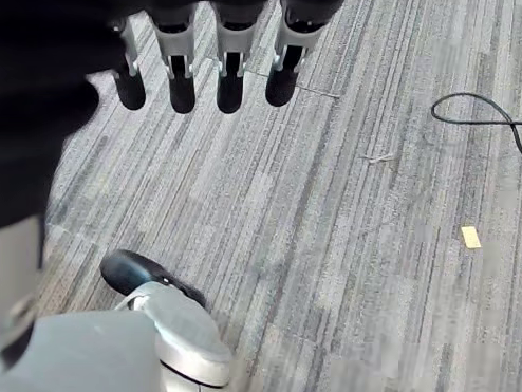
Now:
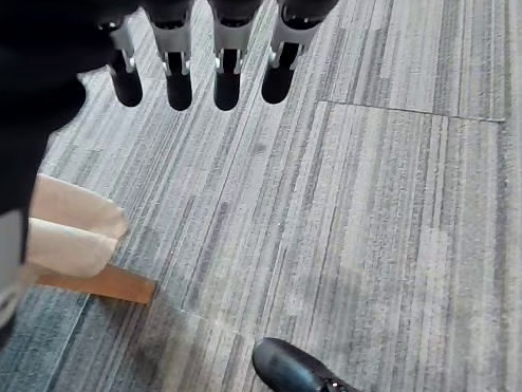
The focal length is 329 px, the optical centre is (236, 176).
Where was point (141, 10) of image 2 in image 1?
on the gripper
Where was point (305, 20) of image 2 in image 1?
on the gripper
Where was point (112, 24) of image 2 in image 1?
out of view
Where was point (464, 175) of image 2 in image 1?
on the gripper
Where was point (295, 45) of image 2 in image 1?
on the gripper
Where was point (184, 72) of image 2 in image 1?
on the gripper
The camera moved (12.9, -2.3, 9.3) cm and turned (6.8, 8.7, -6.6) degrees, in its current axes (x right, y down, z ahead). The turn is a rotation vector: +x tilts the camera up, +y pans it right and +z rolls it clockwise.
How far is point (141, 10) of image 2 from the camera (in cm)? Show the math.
Same point in image 1: it moves with the camera, so can't triangulate
Estimated depth ≈ 10.2 cm
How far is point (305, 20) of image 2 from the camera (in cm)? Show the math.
Same point in image 1: it moves with the camera, so can't triangulate
Estimated depth ≈ 13.7 cm
